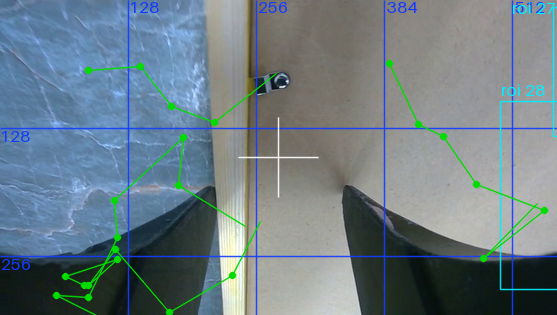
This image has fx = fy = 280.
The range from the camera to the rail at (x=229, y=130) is 14.3 centimeters.
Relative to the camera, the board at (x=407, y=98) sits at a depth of 13.7 centimeters.
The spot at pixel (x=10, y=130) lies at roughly 14.4 centimeters from the camera.
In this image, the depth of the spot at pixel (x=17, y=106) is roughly 13.7 centimeters.
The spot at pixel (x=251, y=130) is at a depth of 14.5 centimeters.
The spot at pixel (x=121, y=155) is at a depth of 15.2 centimeters.
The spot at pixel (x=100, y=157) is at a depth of 15.3 centimeters.
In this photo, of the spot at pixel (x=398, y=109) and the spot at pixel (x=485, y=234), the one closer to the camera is the spot at pixel (x=398, y=109).
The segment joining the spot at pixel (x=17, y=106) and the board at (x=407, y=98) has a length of 19.0 centimeters.
